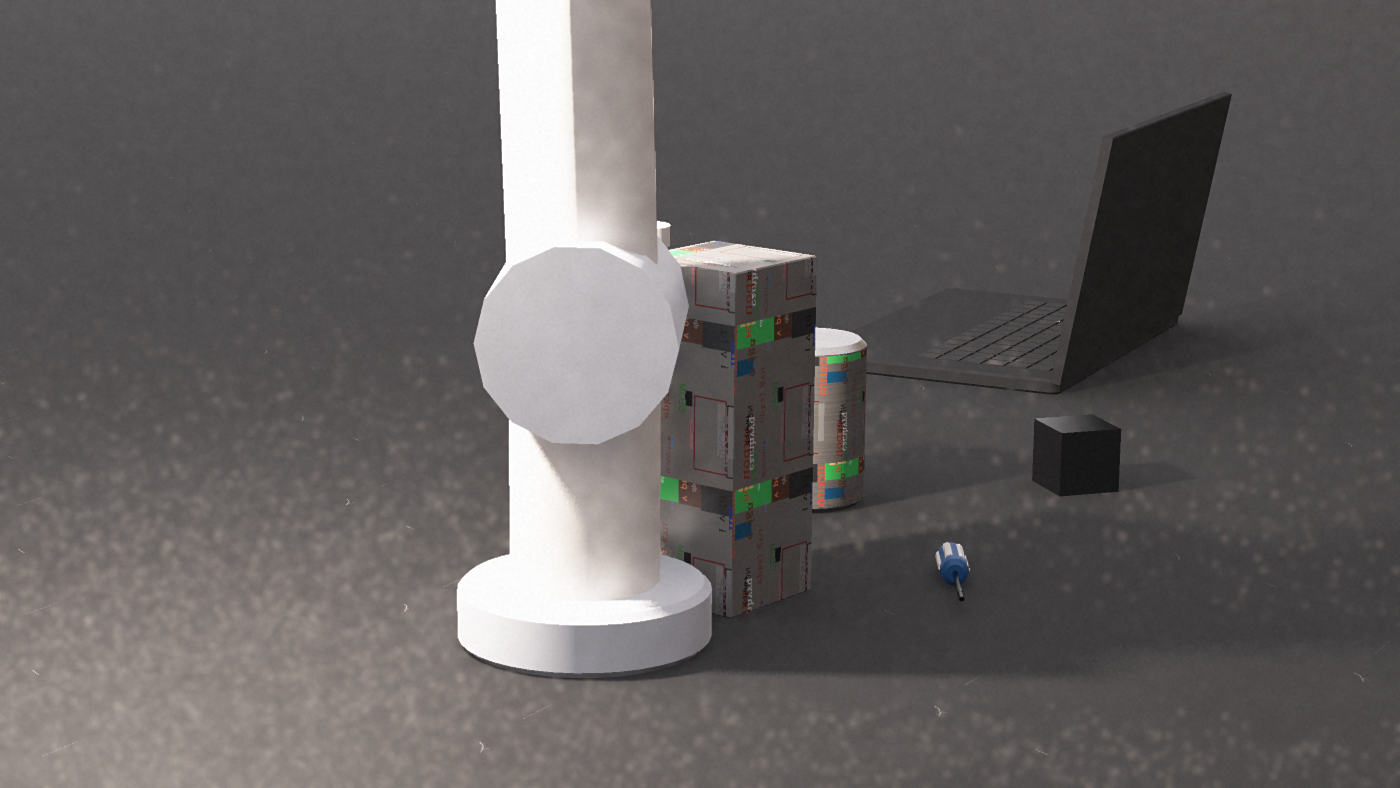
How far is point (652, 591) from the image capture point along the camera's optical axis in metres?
1.58

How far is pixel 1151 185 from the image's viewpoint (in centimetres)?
228.5

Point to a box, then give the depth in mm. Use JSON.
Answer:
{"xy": [742, 425], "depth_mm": 1627}

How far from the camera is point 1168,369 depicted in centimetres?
231.0

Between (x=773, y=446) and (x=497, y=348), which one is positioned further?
(x=773, y=446)

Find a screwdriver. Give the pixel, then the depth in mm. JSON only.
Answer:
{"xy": [953, 566], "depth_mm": 1707}

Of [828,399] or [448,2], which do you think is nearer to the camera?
[828,399]

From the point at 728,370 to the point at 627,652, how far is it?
179 mm

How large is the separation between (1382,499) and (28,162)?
1925 mm

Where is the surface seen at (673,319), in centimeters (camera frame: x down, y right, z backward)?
(-3.9, -1.4, -150.7)

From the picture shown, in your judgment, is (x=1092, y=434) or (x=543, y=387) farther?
(x=1092, y=434)

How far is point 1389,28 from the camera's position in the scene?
5.08 metres

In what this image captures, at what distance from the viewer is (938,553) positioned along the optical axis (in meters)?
1.74

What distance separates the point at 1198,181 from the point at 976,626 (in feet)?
2.88

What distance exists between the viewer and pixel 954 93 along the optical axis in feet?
13.41

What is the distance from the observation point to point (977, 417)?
214.0cm

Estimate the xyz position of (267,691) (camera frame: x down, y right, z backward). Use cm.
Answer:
(15.7, -22.8, -151.4)

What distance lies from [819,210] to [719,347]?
146.5 centimetres

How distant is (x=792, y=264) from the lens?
1.64 meters
